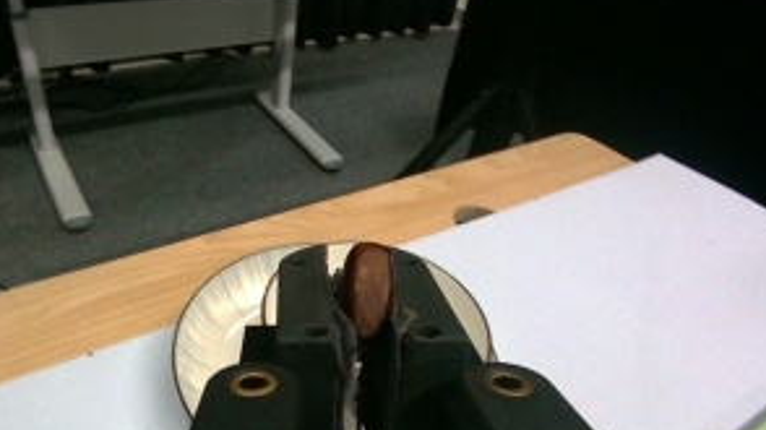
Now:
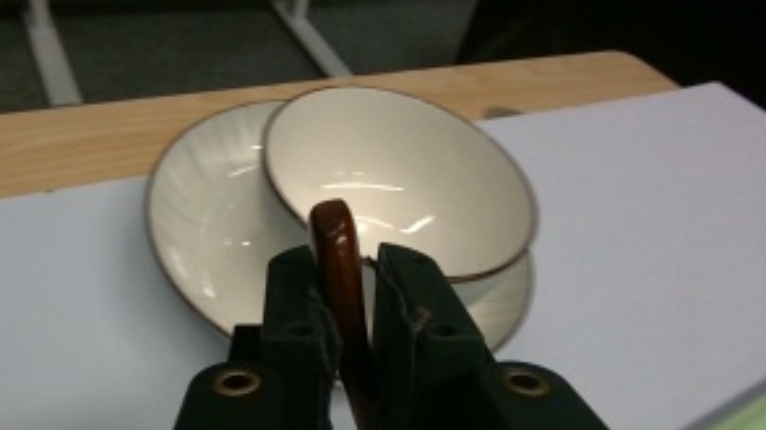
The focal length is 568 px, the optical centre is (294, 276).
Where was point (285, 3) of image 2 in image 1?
[269, 96]
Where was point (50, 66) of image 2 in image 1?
[59, 184]
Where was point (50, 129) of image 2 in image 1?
[84, 288]
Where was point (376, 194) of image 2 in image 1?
hidden
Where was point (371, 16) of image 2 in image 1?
[350, 96]
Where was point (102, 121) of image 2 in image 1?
[125, 275]
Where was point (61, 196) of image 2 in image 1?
[101, 357]
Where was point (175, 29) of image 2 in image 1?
[171, 133]
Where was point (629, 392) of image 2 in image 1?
out of view
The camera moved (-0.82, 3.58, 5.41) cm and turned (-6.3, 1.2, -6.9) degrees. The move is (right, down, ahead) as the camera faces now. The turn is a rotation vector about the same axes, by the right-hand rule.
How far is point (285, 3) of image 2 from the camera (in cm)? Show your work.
Same point in image 1: (269, 96)
Lens distortion: small
Corrected for the turn = (269, 96) rotated by (6.3, -1.2, 6.9) degrees = (282, 22)
Shift in y = 22 - 3 = 19 px
Pixels from centre = 22 - 276 = -254 px
Depth = (focal length × move down - pixels from centre × move ahead) / shift = (568 × 3.58 - (-254) × 5.41) / 19 = (2033.44 - (-1374.14)) / 19 = 3407.58 / 19 = 179.3 cm
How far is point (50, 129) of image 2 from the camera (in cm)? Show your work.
Same point in image 1: (84, 288)
Lens distortion: small
Corrected for the turn = (84, 288) rotated by (6.3, -1.2, 6.9) degrees = (73, 199)
Shift in y = 199 - 129 = 70 px
Pixels from centre = 199 - 276 = -77 px
Depth = (focal length × move down - pixels from centre × move ahead) / shift = (568 × 3.58 - (-77) × 5.41) / 70 = (2033.44 - (-416.57)) / 70 = 2450.01 / 70 = 35.0 cm
